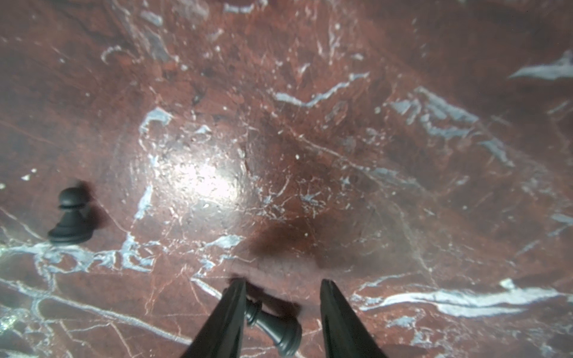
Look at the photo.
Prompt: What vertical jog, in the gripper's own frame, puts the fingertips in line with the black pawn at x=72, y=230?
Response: 2.5 centimeters up.

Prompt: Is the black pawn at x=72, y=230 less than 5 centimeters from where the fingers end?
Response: No.

